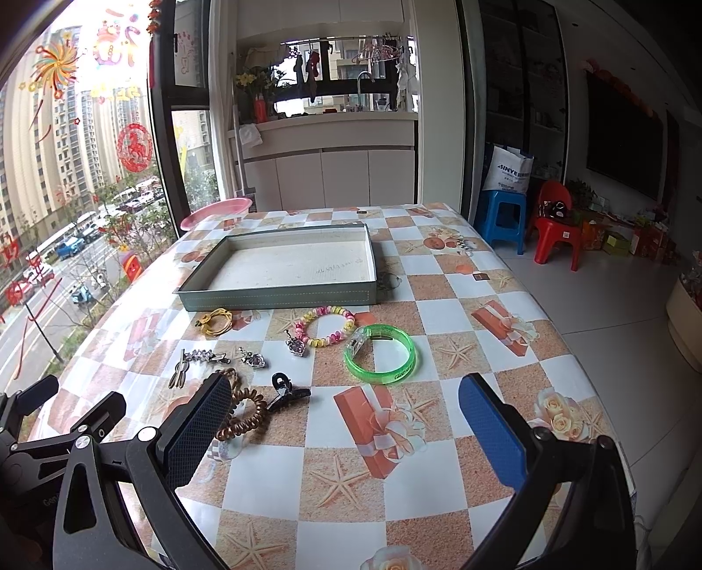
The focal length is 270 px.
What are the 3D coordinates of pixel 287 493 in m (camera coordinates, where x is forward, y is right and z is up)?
(0.167, -0.044, -0.151)

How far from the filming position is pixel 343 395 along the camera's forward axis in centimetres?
24.6

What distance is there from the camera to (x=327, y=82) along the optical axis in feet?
5.17

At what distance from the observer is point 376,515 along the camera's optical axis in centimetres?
15.0

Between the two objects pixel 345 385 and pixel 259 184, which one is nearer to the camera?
pixel 345 385

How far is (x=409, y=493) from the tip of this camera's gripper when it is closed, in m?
0.13

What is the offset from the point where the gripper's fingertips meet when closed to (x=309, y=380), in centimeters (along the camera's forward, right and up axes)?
(13.4, -3.6, -4.5)

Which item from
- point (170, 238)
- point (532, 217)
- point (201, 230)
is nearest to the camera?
point (201, 230)

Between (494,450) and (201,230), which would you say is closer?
(494,450)

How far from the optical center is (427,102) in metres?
1.14

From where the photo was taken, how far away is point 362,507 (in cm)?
15.7

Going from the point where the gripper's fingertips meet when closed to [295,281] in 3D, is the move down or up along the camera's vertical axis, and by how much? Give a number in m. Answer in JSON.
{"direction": "up", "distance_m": 0.063}

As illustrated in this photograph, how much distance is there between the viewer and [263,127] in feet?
4.43

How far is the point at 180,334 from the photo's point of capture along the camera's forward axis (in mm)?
325

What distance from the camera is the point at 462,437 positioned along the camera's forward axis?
0.640 ft

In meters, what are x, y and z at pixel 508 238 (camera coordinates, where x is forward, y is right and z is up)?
(1.588, 1.138, 0.424)

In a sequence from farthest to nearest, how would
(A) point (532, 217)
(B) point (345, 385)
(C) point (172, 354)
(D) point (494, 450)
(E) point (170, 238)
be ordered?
1. (A) point (532, 217)
2. (E) point (170, 238)
3. (C) point (172, 354)
4. (B) point (345, 385)
5. (D) point (494, 450)

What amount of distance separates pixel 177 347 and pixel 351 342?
0.23m

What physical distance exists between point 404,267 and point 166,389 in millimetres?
387

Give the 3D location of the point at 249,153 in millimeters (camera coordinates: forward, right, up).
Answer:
(1448, -595, 922)

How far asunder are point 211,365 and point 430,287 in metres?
0.31

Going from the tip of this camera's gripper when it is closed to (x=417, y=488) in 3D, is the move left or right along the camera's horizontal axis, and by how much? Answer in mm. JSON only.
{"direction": "right", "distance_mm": 55}

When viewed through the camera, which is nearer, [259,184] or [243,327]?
[243,327]

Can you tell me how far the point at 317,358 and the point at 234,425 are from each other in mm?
116

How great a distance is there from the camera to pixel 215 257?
1.537 ft

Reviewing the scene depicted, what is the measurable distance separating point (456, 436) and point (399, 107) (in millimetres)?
2117

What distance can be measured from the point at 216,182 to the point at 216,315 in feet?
5.51
